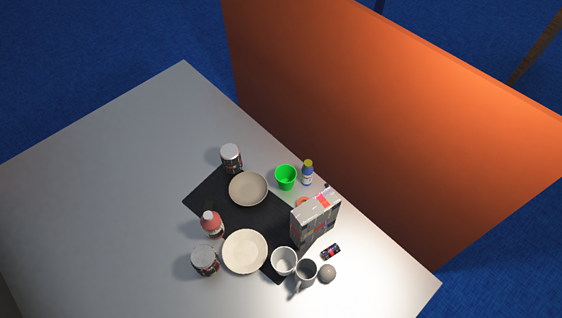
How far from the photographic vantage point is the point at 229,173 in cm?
134.5

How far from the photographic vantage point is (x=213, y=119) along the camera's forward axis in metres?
1.493

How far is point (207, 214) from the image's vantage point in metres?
1.104

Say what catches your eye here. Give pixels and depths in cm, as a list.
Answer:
- plate (244, 251): 117.6 cm
- cup (285, 176): 131.7 cm
- bottle (306, 172): 123.2 cm

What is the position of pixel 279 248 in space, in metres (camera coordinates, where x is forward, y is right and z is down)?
(1.098, -0.004, 0.283)

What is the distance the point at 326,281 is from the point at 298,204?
0.285m

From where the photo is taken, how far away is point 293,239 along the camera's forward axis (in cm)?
117.6

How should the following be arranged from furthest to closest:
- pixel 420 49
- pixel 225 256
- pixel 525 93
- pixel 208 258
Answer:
pixel 525 93
pixel 225 256
pixel 208 258
pixel 420 49

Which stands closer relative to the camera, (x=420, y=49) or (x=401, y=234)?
(x=420, y=49)

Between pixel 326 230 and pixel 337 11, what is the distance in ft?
2.388

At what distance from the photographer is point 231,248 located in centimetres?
117.8

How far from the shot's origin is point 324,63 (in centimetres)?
134.2

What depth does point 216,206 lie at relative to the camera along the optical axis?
1271 millimetres

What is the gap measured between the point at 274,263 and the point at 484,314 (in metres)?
1.149

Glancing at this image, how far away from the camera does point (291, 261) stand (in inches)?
45.09

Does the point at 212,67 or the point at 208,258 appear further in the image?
the point at 212,67

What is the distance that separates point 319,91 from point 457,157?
0.607 meters

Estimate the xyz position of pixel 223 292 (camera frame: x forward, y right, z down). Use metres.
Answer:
(1.110, -0.183, 0.425)
